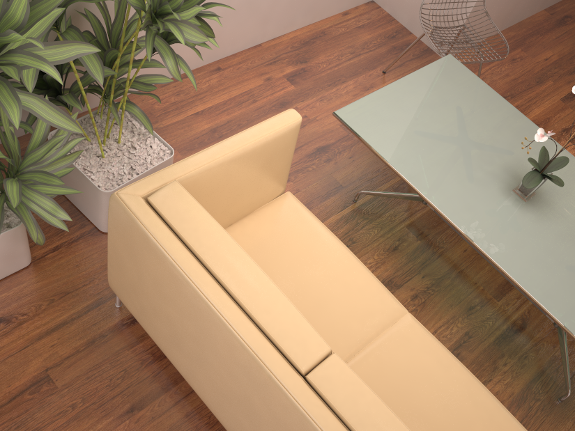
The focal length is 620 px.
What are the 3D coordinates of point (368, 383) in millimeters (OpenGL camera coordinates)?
(307, -637, -2291)

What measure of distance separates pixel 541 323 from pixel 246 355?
6.56 feet

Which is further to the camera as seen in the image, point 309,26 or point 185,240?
point 309,26

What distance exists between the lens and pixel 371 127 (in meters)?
2.96

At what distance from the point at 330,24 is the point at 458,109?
5.00 feet

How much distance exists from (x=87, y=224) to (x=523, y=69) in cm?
333

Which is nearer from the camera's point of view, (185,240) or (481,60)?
(185,240)

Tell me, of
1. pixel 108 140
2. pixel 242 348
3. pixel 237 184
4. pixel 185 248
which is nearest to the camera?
pixel 242 348

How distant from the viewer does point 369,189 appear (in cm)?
351

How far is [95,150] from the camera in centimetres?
284

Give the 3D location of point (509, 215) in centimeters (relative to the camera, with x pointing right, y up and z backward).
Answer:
(100, 0, -282)

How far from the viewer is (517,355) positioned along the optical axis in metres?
3.05

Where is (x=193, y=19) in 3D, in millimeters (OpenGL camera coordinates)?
(-343, 708, -2321)

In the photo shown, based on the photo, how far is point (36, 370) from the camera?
2.42 metres

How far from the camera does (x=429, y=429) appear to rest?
2221 mm

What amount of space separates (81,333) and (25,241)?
0.45 meters

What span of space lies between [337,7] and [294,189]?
1681 mm

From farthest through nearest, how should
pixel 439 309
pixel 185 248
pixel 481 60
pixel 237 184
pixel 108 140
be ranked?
1. pixel 481 60
2. pixel 439 309
3. pixel 108 140
4. pixel 237 184
5. pixel 185 248

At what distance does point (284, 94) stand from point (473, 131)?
121 cm

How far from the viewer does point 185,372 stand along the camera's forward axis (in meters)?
2.33

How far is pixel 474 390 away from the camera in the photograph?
7.76 feet

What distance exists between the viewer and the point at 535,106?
4.38 m

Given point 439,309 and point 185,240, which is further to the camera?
point 439,309
